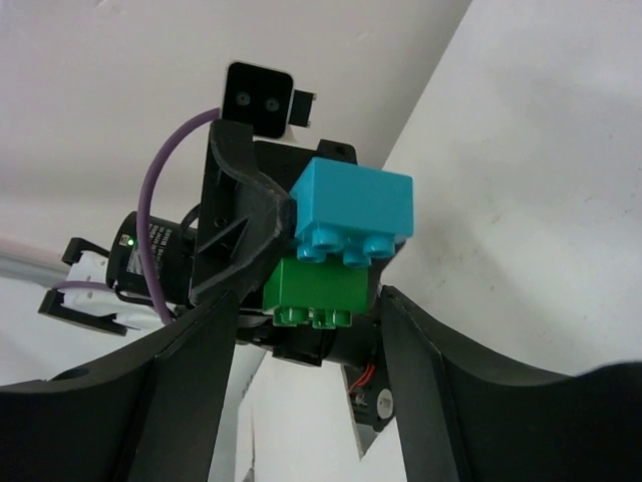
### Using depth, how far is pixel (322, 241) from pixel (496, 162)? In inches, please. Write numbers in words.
Thirteen inches

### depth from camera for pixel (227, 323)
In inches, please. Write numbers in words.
Five inches

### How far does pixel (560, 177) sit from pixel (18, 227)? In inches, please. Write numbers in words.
Thirty-one inches

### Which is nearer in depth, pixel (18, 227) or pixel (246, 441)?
Pixel (18, 227)

